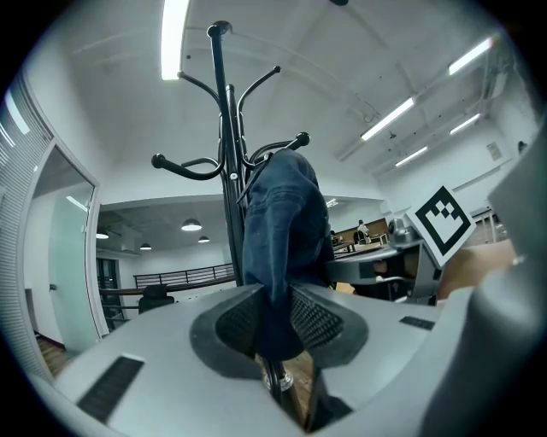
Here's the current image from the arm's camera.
What's the distance to the surface at (x=215, y=116) from the camera position? No need to be exact. Tell me briefly. -> Depth: 1.6 m.
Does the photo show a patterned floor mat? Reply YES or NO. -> NO
How far off is the dark fabric from whoever took this picture? No need to be exact. Tell me briefly. Write n/a for anything that's not in the picture. -> The camera is 0.1 m from the dark fabric.
